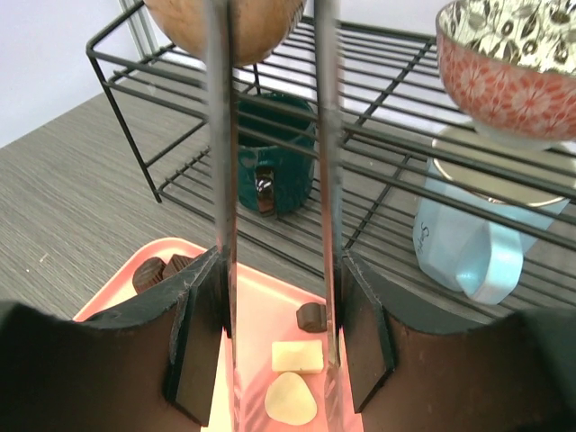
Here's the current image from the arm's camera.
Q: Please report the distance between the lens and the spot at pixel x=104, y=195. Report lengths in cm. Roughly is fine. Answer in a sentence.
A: Measured from the camera, the spot at pixel x=104, y=195 is 41 cm away.
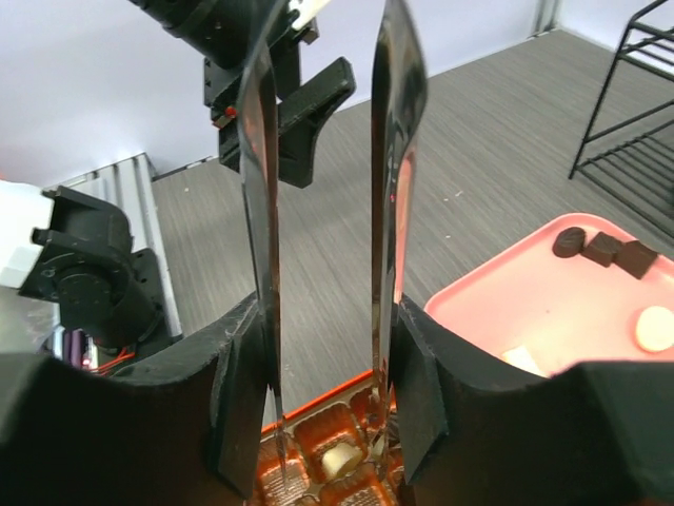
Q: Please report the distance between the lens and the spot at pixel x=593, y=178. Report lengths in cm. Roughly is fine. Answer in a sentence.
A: Measured from the camera, the spot at pixel x=593, y=178 is 45 cm away.
